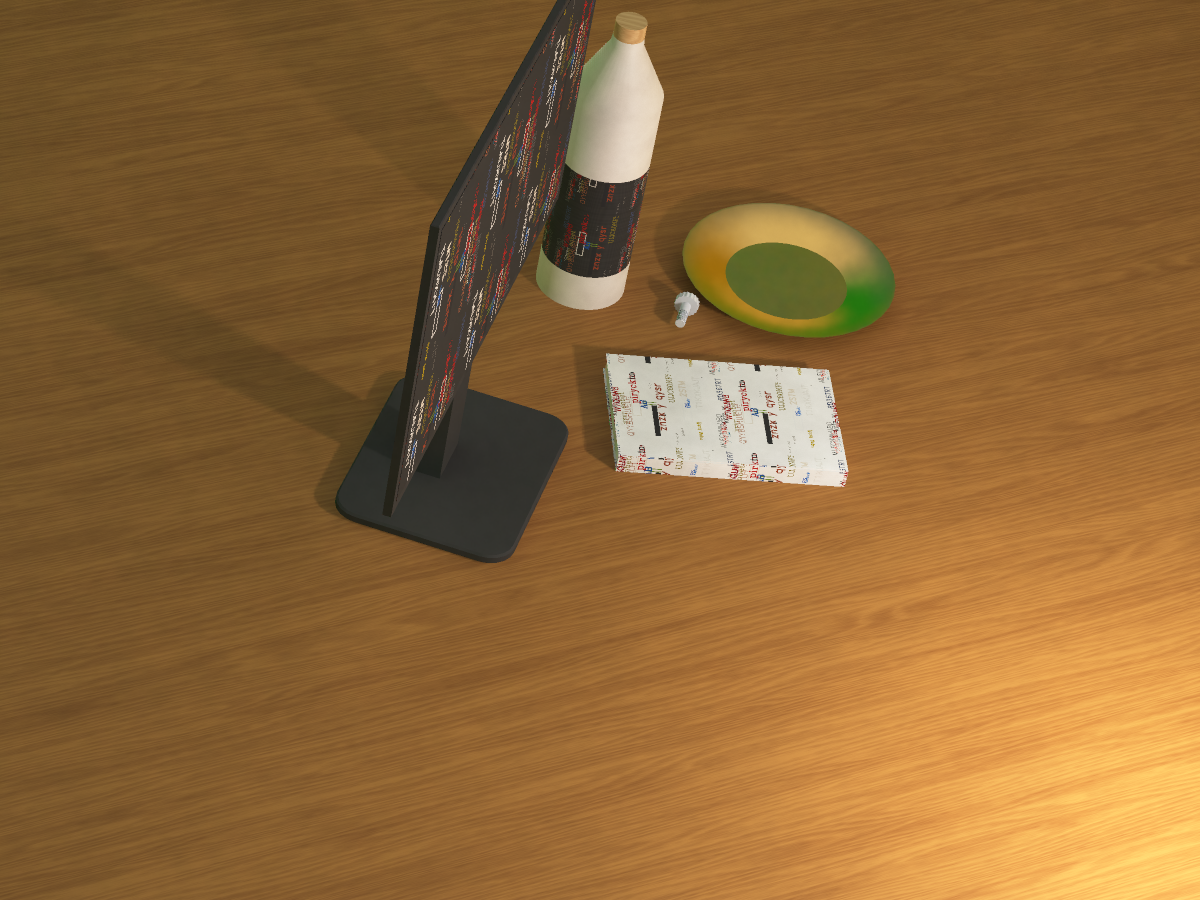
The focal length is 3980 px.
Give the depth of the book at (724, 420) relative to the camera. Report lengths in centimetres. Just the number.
375
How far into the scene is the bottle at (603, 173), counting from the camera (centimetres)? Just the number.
377
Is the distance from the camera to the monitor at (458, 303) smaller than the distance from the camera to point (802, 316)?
yes
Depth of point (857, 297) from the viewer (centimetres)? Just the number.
395
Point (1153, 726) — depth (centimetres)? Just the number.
355
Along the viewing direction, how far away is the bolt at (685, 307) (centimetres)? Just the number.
387
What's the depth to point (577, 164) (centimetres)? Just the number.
377
